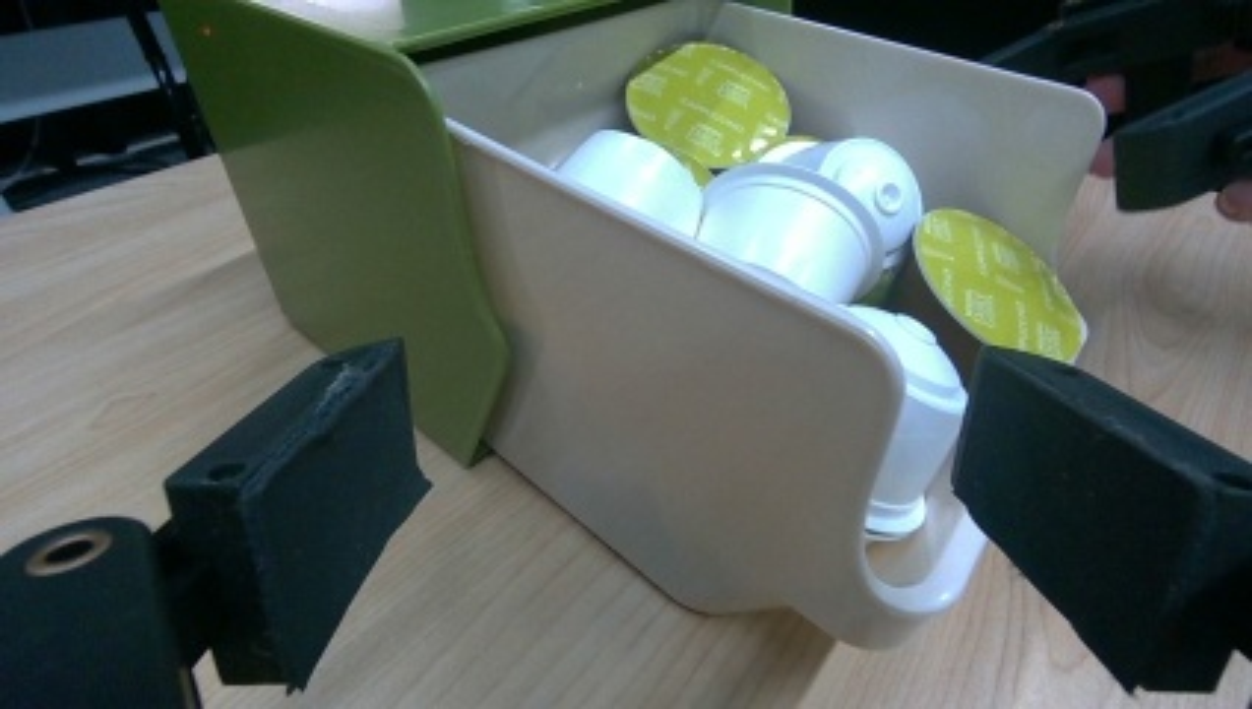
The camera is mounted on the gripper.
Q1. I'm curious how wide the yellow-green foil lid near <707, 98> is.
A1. 5.1 cm or so.

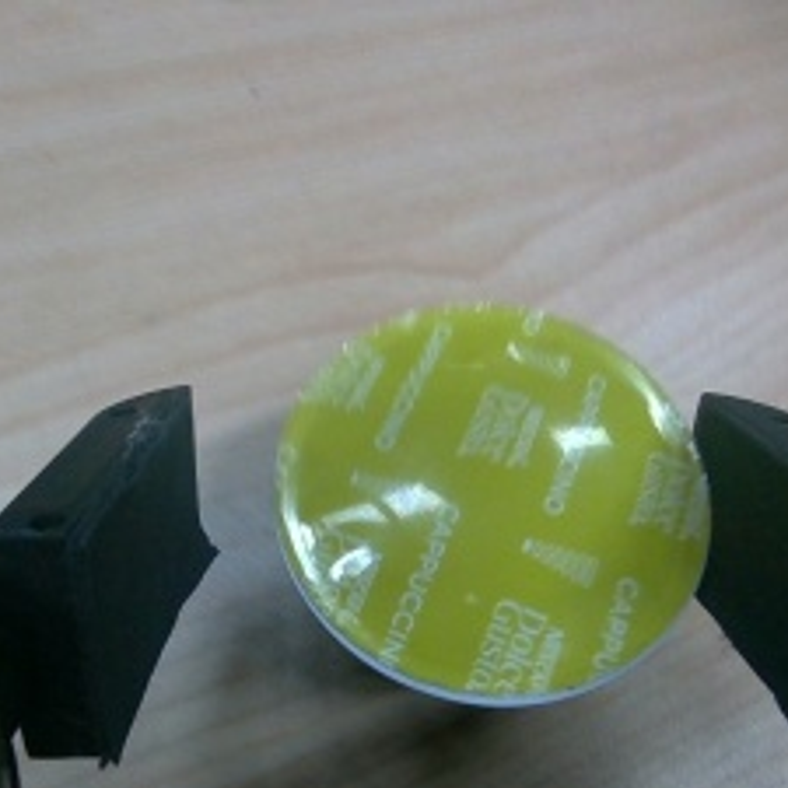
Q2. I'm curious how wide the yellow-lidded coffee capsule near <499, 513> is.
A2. 4.9 cm or so.

